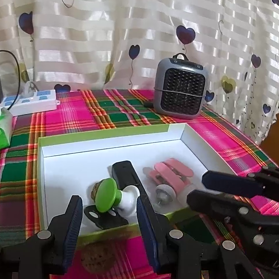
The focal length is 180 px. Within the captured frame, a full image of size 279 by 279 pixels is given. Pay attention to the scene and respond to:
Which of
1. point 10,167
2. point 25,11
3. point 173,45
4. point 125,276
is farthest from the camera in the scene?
point 173,45

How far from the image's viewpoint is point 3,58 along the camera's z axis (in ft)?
1.037

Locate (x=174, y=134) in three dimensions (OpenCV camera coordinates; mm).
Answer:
(63, -10, 314)

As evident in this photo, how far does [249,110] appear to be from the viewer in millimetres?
823

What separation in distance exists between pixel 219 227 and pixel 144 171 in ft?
0.414

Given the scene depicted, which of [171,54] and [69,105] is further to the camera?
[171,54]

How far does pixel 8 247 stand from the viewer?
55 mm

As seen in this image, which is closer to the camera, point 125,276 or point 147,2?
point 125,276

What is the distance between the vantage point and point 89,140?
0.811 ft

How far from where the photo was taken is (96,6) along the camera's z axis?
1.186 feet

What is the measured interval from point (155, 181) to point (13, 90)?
426mm

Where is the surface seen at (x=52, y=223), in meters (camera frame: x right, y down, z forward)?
(-0.044, 0.044, 0.078)

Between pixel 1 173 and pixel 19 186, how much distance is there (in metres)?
0.040

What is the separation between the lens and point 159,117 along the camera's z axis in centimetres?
40.4

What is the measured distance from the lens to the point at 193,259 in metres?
0.060

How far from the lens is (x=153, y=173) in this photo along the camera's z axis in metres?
0.235

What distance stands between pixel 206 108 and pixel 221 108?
8.56 inches
